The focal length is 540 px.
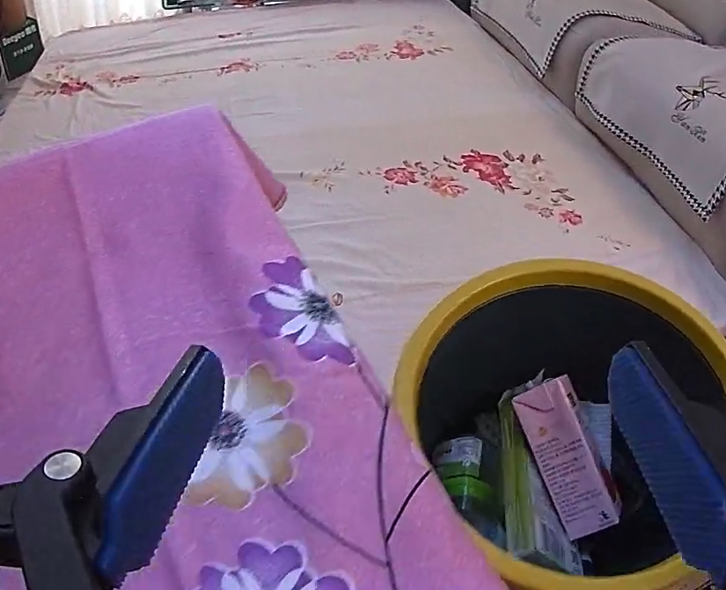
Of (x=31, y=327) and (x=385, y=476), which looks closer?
(x=385, y=476)

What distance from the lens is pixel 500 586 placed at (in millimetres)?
191

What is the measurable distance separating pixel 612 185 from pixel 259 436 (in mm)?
1215

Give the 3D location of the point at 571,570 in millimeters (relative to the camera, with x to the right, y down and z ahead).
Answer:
(136, 196, 319)

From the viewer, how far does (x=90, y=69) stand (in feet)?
5.428

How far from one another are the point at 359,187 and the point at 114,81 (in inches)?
40.21

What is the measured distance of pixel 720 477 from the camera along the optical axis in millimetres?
68

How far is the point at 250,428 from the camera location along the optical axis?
0.770 feet

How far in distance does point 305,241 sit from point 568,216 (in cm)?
57.5

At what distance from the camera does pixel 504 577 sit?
0.750 ft

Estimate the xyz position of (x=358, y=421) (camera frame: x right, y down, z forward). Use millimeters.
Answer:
(-3, 57, 238)

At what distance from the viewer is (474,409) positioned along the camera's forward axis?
426 mm

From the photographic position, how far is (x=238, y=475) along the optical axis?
0.720 ft

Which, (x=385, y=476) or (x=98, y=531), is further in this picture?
(x=385, y=476)

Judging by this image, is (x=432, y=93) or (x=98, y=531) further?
(x=432, y=93)

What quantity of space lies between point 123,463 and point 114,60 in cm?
202.4

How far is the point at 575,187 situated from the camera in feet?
3.938

